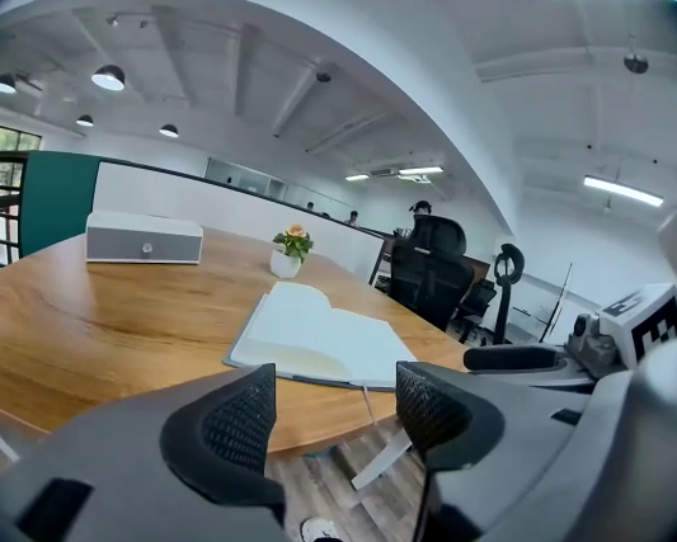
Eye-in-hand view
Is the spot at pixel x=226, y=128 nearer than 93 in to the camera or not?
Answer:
nope
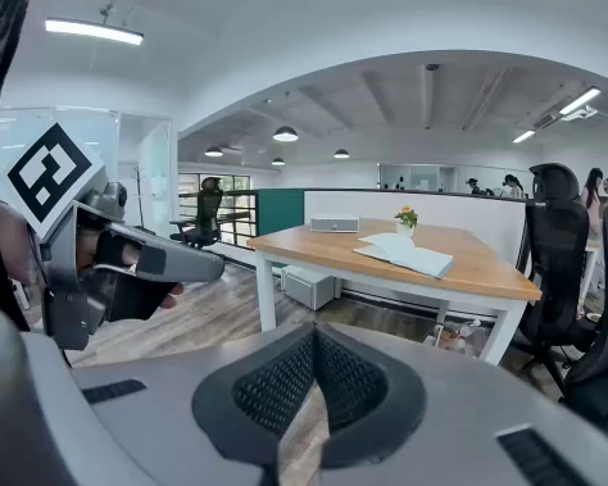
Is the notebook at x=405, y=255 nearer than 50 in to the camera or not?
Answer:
yep
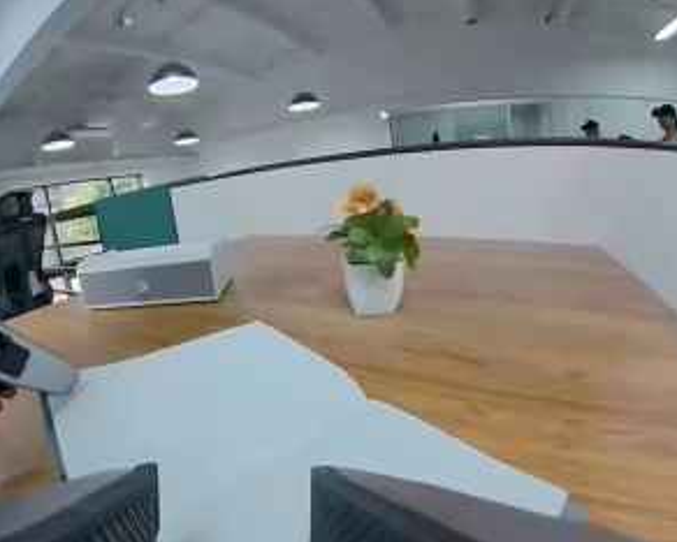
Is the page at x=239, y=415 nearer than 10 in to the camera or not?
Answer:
yep
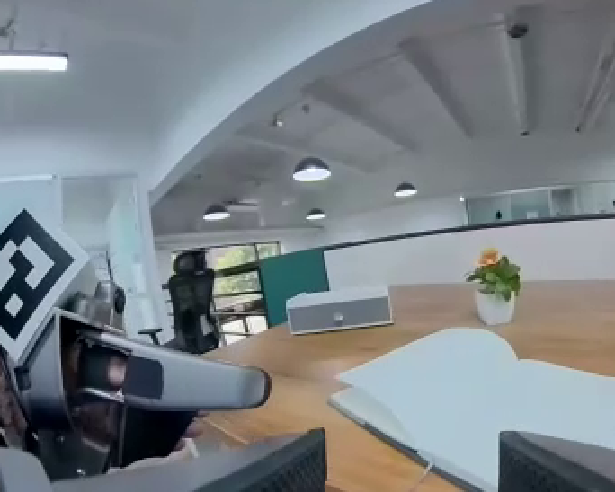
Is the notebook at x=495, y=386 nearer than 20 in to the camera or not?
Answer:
yep
